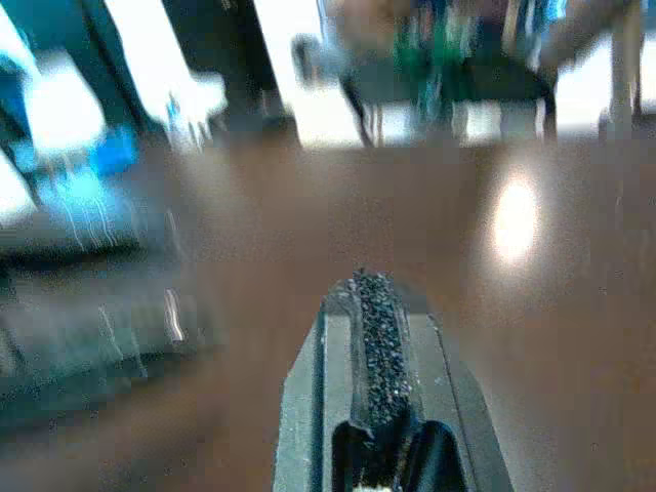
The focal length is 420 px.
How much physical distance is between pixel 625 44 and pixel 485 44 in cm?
51.6

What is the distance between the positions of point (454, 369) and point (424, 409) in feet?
0.04

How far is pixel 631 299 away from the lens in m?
0.21

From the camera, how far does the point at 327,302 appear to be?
0.288ft

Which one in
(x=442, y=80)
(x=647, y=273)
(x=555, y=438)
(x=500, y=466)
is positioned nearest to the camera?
(x=500, y=466)

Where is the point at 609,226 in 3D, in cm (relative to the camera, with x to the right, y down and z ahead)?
(17.6, -0.7, 25.5)

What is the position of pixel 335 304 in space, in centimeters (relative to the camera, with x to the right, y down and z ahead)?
(0.1, 1.4, 8.7)

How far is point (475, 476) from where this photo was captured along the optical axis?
0.06 meters

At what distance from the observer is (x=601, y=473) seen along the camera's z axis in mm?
147

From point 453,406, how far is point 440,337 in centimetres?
1.5

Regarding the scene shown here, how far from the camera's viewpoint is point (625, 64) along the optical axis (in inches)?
36.57

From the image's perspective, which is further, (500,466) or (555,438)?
(555,438)

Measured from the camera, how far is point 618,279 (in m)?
0.22

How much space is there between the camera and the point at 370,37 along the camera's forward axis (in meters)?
0.92

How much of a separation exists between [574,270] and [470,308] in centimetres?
6.4

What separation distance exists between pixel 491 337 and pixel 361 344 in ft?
0.51

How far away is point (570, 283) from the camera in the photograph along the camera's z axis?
0.23 meters

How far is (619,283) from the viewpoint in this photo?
0.22 meters

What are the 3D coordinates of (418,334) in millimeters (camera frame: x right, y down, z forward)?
(18, 19, 81)

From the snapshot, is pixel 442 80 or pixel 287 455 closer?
pixel 287 455

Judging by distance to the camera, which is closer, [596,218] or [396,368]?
[396,368]

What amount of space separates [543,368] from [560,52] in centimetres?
85.2

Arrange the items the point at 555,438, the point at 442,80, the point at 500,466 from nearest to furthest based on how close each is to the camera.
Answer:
1. the point at 500,466
2. the point at 555,438
3. the point at 442,80
